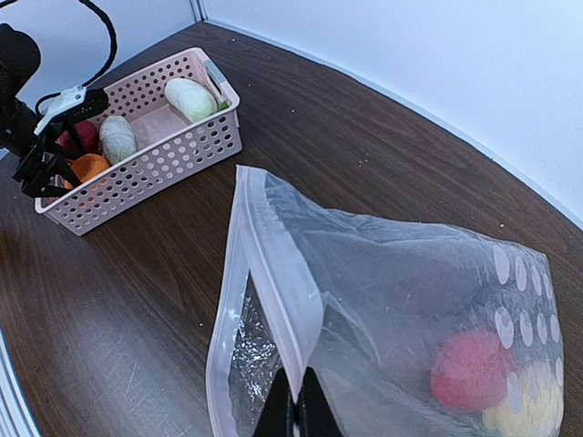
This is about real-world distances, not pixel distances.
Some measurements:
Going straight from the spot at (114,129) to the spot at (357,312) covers 16 inches.
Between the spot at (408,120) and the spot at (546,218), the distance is 10 inches.
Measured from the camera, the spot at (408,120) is 17 inches away.
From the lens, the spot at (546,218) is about 13 inches away.
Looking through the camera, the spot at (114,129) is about 16 inches away.
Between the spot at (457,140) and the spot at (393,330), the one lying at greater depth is the spot at (457,140).
